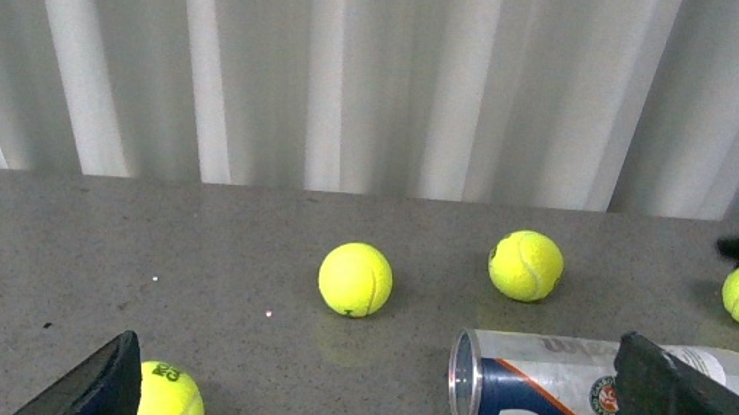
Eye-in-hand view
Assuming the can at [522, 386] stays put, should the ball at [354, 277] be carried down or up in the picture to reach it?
down

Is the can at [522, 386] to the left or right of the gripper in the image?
right

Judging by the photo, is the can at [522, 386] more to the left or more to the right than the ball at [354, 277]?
right

